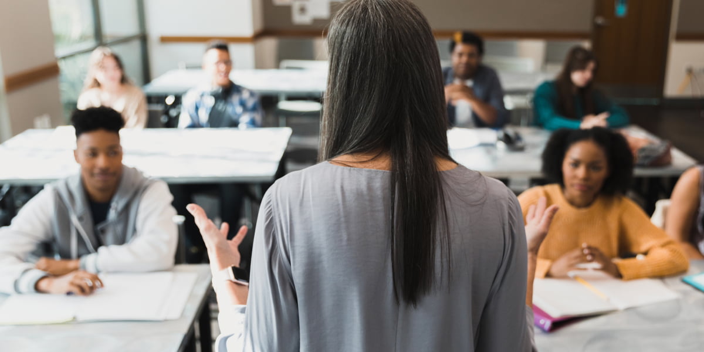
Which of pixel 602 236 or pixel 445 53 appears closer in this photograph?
pixel 602 236

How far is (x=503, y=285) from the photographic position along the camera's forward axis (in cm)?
90

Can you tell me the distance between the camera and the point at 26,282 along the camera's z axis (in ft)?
5.56

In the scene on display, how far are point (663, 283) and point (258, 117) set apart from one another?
2.70 m

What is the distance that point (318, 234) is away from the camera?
33.4 inches

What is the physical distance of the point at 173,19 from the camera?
6977mm

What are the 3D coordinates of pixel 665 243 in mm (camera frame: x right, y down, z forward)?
(988, 212, 1947)

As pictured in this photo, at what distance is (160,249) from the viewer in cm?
188

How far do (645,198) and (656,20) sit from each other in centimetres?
497

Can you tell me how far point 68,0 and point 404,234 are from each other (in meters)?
5.10

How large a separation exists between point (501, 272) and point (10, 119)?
155 inches

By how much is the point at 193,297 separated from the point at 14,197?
2046 millimetres

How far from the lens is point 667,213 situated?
89.4 inches

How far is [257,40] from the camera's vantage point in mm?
7293

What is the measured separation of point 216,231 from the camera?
116cm

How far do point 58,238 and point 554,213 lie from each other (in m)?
1.53

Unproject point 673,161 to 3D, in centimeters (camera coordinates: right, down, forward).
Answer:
(163, -8, 312)

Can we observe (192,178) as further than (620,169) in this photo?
Yes

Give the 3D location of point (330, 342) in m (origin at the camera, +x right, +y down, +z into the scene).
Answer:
(-0.03, 0.24, 0.90)

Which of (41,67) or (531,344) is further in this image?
(41,67)

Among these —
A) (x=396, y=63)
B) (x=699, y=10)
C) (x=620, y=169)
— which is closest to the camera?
(x=396, y=63)

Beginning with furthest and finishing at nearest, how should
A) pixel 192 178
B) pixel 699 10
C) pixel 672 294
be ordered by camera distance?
pixel 699 10 > pixel 192 178 > pixel 672 294

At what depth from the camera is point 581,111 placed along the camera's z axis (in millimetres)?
3760
